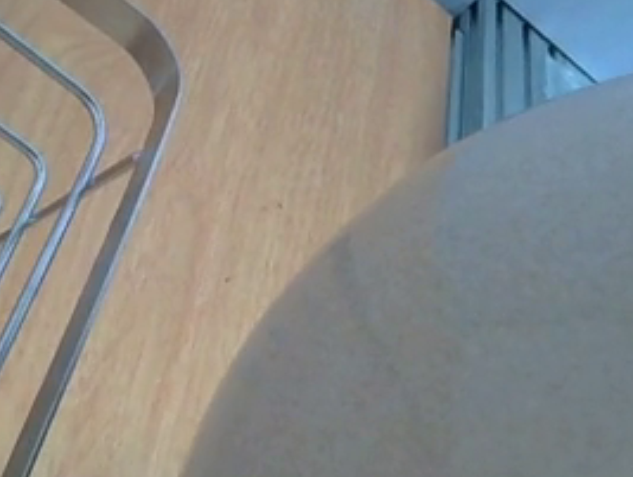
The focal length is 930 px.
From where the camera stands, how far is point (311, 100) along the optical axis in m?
0.51

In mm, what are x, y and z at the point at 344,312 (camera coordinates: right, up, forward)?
(2, -6, 77)

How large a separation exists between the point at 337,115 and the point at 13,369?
0.27 meters

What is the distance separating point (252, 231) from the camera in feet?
1.41

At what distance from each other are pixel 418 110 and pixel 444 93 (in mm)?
45

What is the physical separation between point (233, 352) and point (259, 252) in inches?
2.30

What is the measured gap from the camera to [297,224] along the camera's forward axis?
0.45m

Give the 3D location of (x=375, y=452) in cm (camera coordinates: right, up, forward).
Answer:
(0.4, -1.4, 6.3)

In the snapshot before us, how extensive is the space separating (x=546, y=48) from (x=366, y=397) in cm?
73.1

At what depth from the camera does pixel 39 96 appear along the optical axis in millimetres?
377

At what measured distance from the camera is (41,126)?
0.37m

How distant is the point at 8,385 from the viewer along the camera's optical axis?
1.004ft

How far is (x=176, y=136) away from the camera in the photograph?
42.4 cm

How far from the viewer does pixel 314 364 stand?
7.4 centimetres

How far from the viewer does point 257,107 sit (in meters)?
0.48

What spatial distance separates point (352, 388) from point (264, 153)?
39.8 centimetres

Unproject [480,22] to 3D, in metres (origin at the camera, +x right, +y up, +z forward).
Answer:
(0.118, 0.159, 0.703)

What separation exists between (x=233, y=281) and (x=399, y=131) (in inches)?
7.64
